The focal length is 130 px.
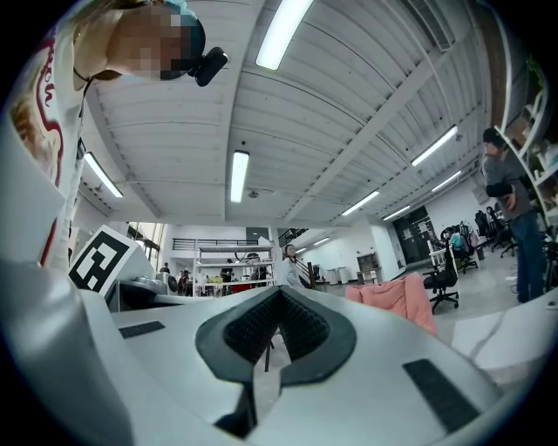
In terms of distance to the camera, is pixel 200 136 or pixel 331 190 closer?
pixel 200 136

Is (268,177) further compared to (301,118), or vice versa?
(268,177)

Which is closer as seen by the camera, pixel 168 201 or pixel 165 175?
pixel 165 175

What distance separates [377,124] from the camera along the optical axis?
141.9cm

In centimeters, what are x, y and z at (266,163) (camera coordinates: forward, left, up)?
(226.1, 26.8, 103.7)

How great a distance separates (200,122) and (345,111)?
200.7 centimetres

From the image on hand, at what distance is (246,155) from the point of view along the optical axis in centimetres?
159.0

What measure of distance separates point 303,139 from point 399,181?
10.342 feet

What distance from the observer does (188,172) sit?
2.066 metres

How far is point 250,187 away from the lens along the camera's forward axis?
282.8 centimetres

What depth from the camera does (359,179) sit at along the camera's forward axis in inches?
113.85

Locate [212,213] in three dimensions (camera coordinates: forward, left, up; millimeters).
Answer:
(3514, 1975, 189)

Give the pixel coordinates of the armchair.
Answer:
[397, 300]

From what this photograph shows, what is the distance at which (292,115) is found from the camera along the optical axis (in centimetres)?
150.4

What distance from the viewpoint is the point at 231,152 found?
1.943 m

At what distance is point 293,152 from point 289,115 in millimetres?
669

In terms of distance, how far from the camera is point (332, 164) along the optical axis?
2332mm

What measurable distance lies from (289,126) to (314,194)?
1676 millimetres
